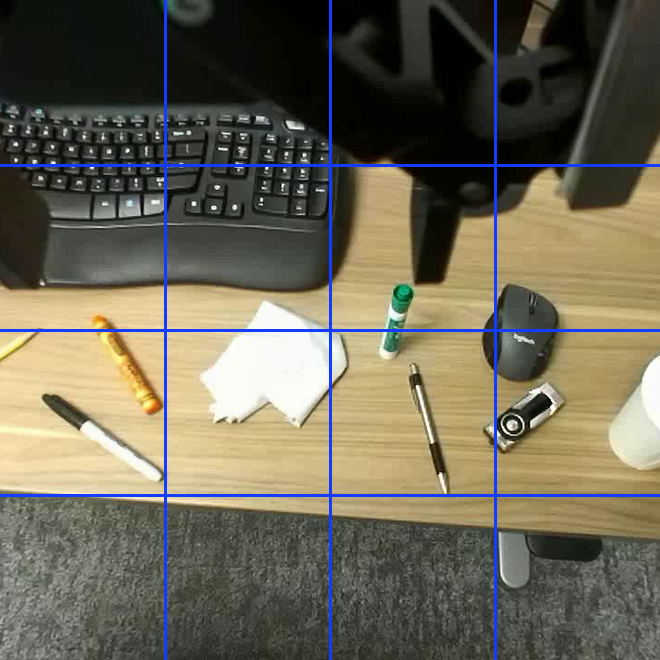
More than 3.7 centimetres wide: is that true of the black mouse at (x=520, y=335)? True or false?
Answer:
true
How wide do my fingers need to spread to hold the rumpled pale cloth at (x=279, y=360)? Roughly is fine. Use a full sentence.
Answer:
From the image, the width of the rumpled pale cloth at (x=279, y=360) is estimated at 11 centimetres.
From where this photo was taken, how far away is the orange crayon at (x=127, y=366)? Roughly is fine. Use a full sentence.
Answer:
From the lens, the orange crayon at (x=127, y=366) is about 64 centimetres away.
